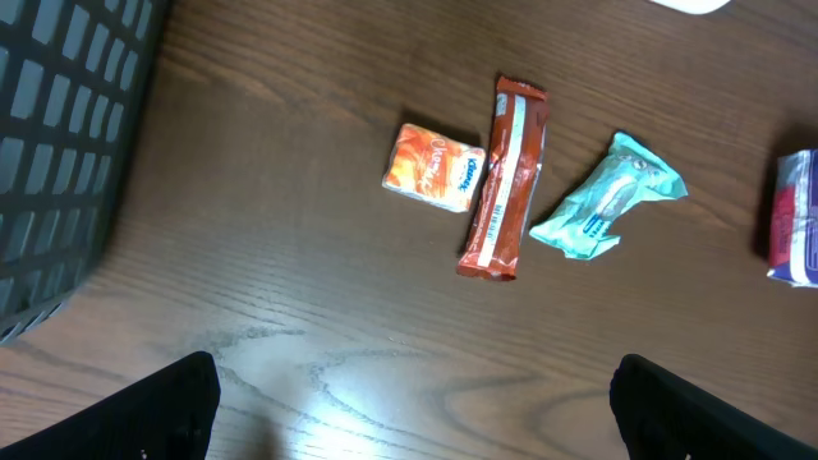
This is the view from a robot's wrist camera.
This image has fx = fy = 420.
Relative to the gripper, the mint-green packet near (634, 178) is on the right.
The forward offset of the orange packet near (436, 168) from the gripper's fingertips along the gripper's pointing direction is 25.1 cm.
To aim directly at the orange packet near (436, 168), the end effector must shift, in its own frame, down.
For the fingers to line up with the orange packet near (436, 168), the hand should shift 1.9 cm right.
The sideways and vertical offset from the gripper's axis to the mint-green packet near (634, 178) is 18.8 cm right and 4.2 cm down.
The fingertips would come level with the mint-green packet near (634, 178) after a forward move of 26.3 cm.
